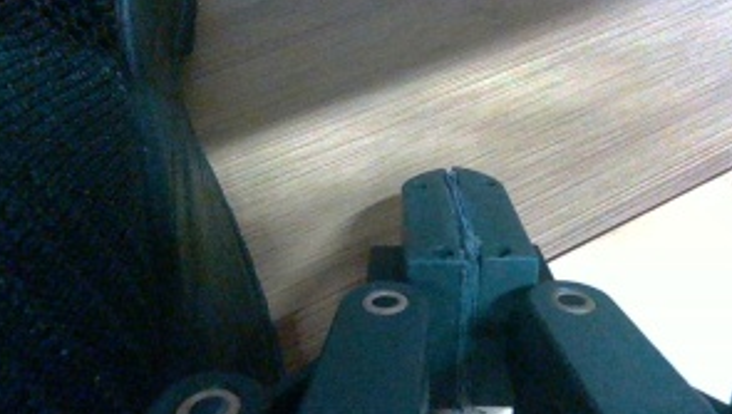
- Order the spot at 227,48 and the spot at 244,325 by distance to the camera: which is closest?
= spot at 244,325
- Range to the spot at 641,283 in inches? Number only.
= 4
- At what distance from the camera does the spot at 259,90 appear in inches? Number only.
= 5
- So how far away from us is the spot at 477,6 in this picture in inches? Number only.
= 6
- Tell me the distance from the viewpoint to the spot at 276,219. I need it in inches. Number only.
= 5
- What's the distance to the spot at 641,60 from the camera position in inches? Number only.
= 5
